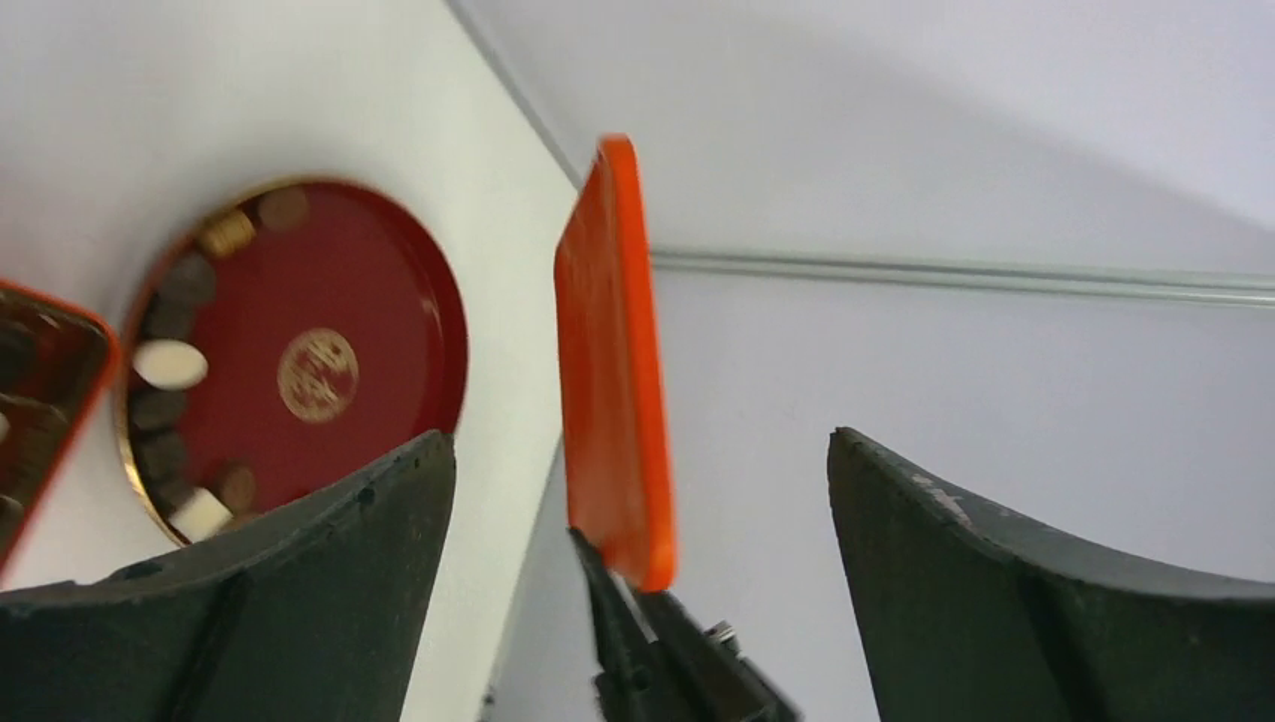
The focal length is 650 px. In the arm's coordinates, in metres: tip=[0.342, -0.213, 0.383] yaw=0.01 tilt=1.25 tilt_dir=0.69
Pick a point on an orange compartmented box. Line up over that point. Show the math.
Orange compartmented box: at (59, 349)
Going straight down, the gripper lands: left of the picture
Gap right in the picture ~ 0.050 m
Gap up in the picture ~ -0.016 m
Picture right, in the arm's axes = (cos(yaw), sin(yaw)) = (cos(0.01), sin(0.01)) = (1.000, 0.010)
Picture up, in the arm's axes = (-sin(yaw), cos(yaw)) = (-0.010, 1.000)
Move = gap right * picture right + gap up * picture up = 0.050 * (1.000, 0.010) + (-0.016) * (-0.010, 1.000) = (0.050, -0.015) m
New position = tip + move = (0.342, -0.213) + (0.050, -0.015) = (0.392, -0.228) m
Distance to move = sqrt(0.050**2 + (-0.015)**2) = 0.052 m
Already lined up (within 0.02 m)? 0.052 >= 0.02, so no
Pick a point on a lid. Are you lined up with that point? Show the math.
Lid: at (608, 339)
Going straight down, the gripper lands: left of the picture
Gap right in the picture ~ 0.102 m
Gap up in the picture ~ 0.000 m
Picture right, in the arm's axes = (cos(yaw), sin(yaw)) = (cos(0.01), sin(0.01)) = (1.000, 0.010)
Picture up, in the arm's axes = (-sin(yaw), cos(yaw)) = (-0.010, 1.000)
Move = gap right * picture right + gap up * picture up = 0.102 * (1.000, 0.010) + 0.000 * (-0.010, 1.000) = (0.102, 0.001) m
New position = tip + move = (0.342, -0.213) + (0.102, 0.001) = (0.444, -0.212) m
Distance to move = sqrt(0.102**2 + 0.001**2) = 0.102 m
Lined up (within 0.02 m)? 0.102 >= 0.02, so no
